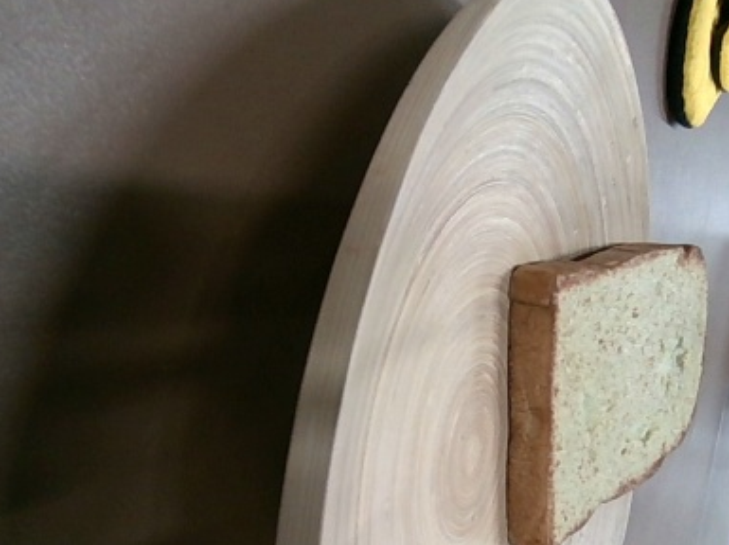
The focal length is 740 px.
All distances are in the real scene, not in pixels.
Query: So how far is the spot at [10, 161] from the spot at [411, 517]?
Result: 15.3cm
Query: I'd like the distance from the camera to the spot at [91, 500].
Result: 14.3cm
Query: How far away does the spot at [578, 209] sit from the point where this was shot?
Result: 29.1cm
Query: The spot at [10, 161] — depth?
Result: 12.2cm
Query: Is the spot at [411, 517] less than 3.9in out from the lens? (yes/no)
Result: No
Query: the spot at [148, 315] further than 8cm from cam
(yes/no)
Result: Yes
